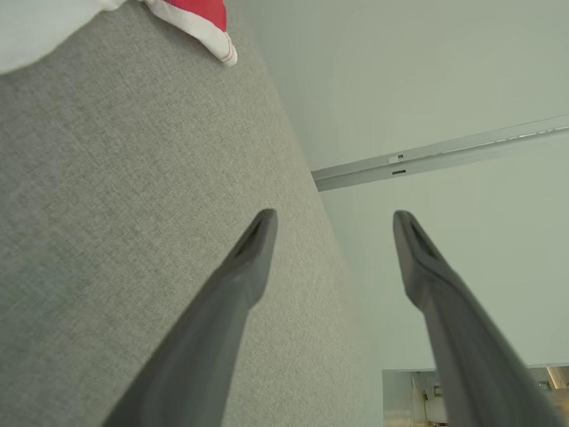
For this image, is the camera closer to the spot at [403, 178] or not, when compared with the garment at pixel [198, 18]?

No.

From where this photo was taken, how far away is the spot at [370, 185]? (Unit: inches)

30.2 in.

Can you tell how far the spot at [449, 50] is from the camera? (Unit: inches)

20.9 in.

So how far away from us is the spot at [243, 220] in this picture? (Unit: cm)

24.5 cm.

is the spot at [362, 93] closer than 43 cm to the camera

No.

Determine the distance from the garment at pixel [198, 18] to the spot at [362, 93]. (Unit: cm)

51.5 cm.

